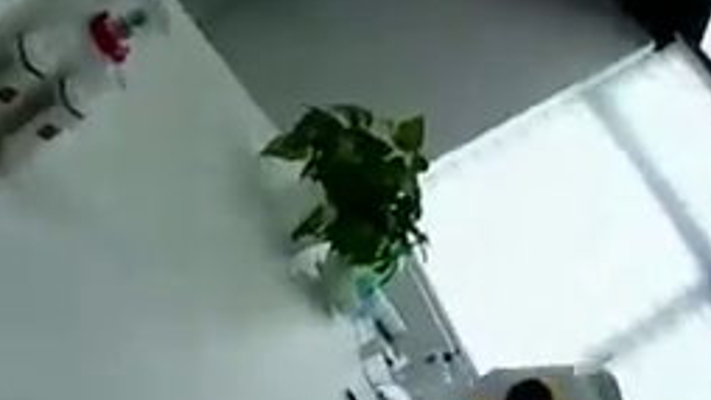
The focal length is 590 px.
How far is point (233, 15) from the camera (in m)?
3.307
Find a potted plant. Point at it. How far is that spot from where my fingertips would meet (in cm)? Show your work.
Where the fingertips would meet: at (393, 380), depth ~ 12.4 cm
Potted plant: at (368, 163), depth ~ 115.9 cm
Ahead = object depth - fingertip depth = 115.9 - 12.4 = 103.5 cm
Right of the fingertips ~ -7.0 cm
Down from the fingertips ~ -2.9 cm
Total distance = sqrt(ahead**2 + right**2 + down**2) = sqrt(103.5**2 + (-7.0)**2 + (-2.9)**2) = 103.8 cm
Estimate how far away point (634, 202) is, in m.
2.591
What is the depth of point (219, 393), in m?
0.544
